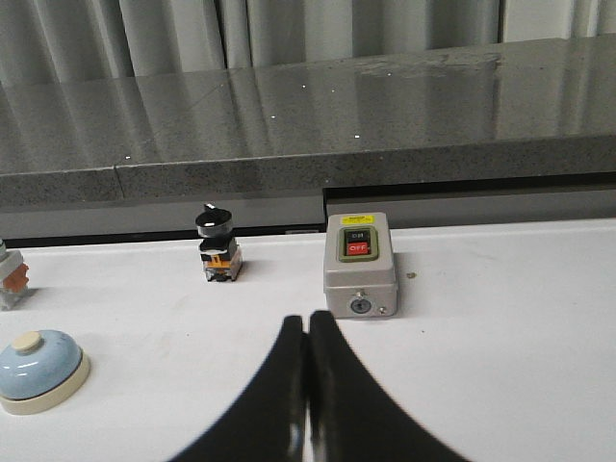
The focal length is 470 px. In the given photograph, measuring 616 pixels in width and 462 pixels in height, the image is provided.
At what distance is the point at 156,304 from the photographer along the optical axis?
1.458 feet

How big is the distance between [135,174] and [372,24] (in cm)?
73.2

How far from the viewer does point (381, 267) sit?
14.69 inches

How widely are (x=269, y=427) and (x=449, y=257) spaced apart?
0.42 meters

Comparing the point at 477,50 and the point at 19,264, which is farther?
the point at 477,50

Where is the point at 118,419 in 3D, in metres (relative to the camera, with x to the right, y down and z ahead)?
(-0.128, 0.137, 0.328)

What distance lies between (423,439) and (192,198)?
48.6 centimetres

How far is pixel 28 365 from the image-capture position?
1.109ft

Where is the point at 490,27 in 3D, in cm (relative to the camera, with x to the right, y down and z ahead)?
(38.7, -40.1, 99.7)

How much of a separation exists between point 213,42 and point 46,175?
2.078 feet

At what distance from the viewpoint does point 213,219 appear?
442mm

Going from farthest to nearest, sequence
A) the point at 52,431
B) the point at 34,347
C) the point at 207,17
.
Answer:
1. the point at 207,17
2. the point at 34,347
3. the point at 52,431

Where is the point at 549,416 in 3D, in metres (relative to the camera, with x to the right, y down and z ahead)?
(0.151, 0.121, 0.295)

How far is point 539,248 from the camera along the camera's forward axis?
460mm

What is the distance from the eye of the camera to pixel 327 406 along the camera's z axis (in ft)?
0.24

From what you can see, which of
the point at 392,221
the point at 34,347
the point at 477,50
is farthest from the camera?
the point at 477,50

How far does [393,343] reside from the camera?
36.7 cm

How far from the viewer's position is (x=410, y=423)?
7.0 cm

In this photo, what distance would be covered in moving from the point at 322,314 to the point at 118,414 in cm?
28.0

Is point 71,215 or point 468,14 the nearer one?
point 71,215

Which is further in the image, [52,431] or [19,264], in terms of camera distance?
[19,264]

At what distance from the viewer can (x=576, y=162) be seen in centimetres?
46.2

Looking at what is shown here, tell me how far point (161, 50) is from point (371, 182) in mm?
808
